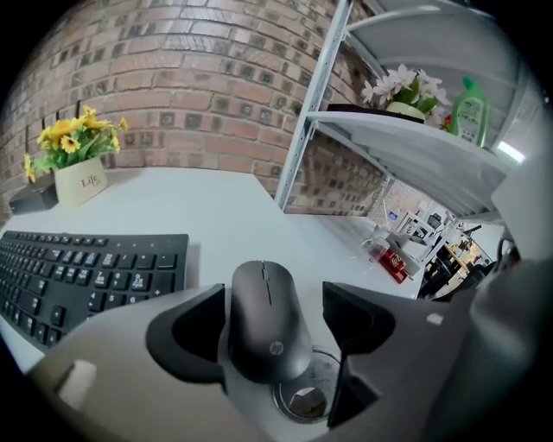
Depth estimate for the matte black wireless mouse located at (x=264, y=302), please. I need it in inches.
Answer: 2.8 in
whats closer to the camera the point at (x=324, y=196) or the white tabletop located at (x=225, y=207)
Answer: the white tabletop located at (x=225, y=207)
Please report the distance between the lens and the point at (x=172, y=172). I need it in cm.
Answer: 30.9 cm
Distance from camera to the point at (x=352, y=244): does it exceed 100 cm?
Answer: no
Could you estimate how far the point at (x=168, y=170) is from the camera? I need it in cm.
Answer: 31.2 cm
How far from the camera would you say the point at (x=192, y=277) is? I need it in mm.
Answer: 111 mm
